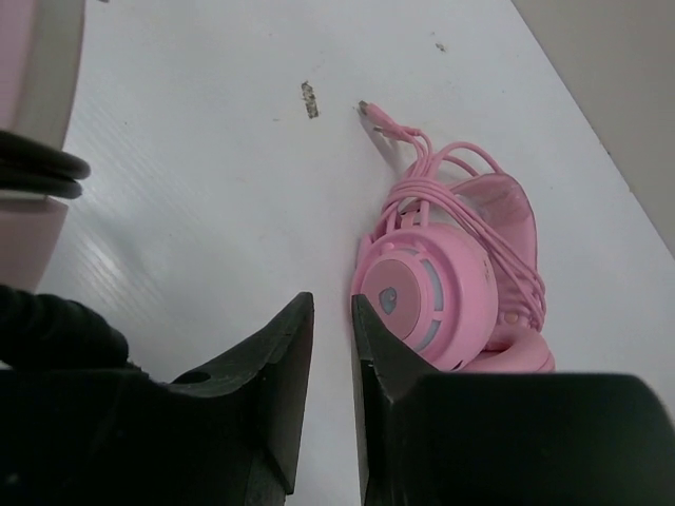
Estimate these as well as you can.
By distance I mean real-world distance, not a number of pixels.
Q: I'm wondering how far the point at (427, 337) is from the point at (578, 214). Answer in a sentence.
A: That's roughly 325 mm.
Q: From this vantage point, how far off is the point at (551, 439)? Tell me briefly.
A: Somewhere near 30 mm.
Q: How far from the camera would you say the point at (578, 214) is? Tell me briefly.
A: 470 mm.
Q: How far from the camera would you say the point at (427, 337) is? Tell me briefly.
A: Roughly 246 mm.
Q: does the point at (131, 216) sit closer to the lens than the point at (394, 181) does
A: Yes.
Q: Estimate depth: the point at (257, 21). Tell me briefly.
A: About 324 mm.
